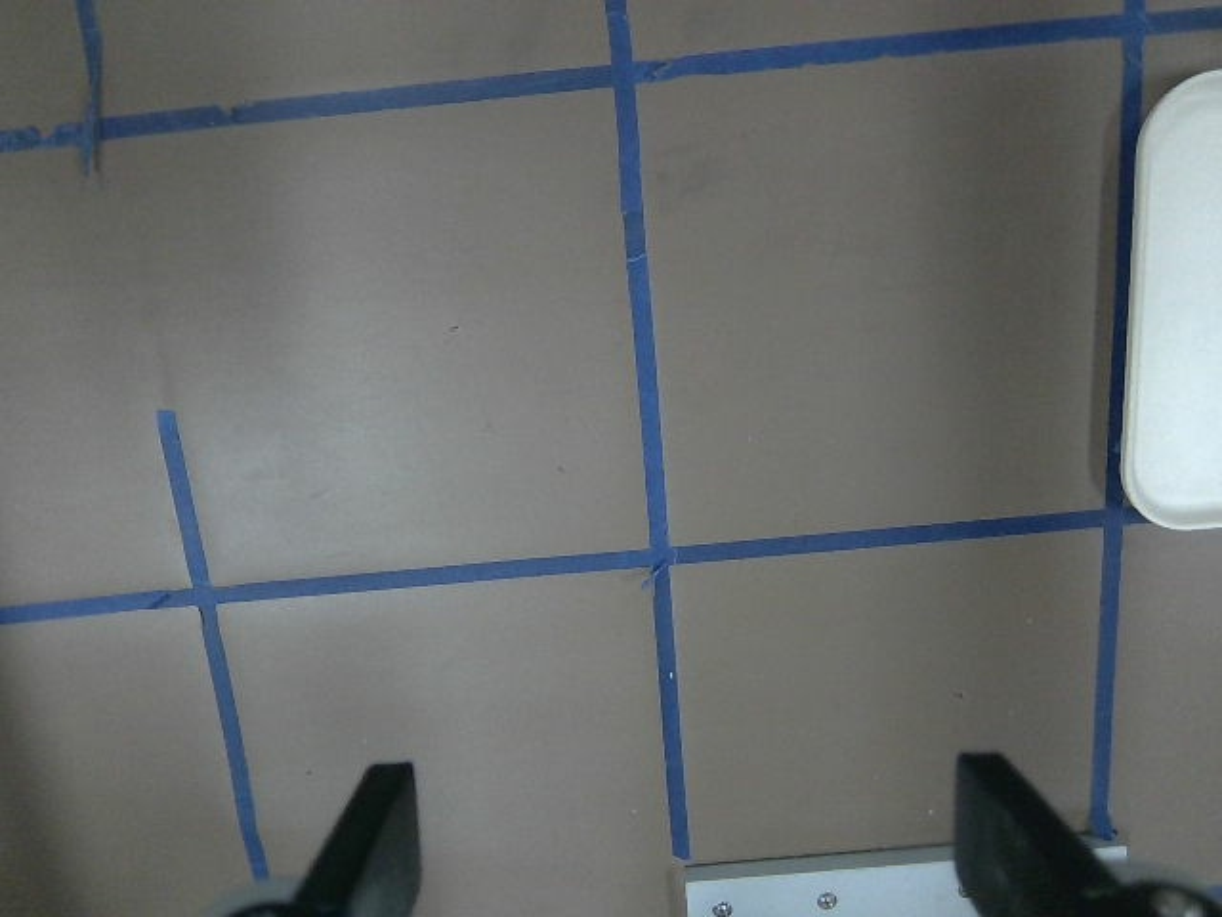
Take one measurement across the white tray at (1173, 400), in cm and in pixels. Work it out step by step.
True size ≈ 21.4 cm
Edge pixels: (1172, 92), (1172, 526)
Apparent size = 526 - 92 = 434 px
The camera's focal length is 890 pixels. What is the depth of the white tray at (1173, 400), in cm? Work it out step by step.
Depth = focal length · true size / apparent size = 890 · 21.4 / 434 = 43.9 cm
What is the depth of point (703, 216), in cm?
43.0
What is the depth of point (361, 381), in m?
0.449
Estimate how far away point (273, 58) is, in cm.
41.3
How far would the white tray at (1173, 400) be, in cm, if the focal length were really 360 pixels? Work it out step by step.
Depth = focal length · true size / apparent size = 360 · 21.4 / 434 = 17.8 cm
